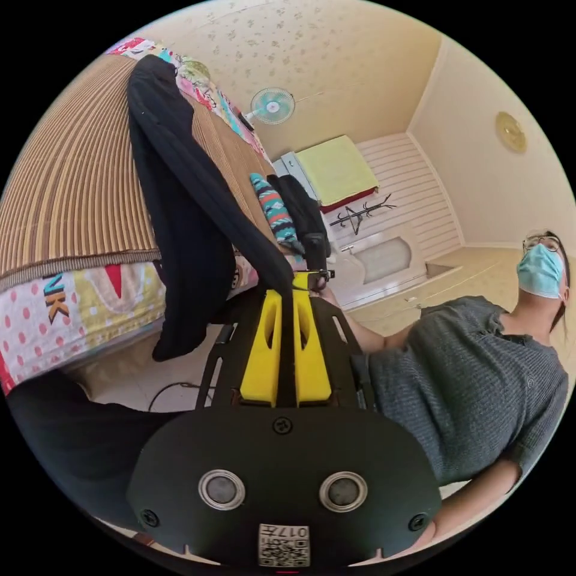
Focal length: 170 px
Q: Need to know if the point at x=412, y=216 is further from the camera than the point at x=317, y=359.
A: Yes.
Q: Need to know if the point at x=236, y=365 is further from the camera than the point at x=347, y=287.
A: No.
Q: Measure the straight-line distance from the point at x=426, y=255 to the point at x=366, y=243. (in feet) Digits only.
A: 3.8
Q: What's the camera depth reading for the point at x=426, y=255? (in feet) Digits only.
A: 7.7
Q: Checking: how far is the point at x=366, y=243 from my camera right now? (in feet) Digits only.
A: 8.6
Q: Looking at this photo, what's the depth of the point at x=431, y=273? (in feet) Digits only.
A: 7.4
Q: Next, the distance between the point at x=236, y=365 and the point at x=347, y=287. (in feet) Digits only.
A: 10.0
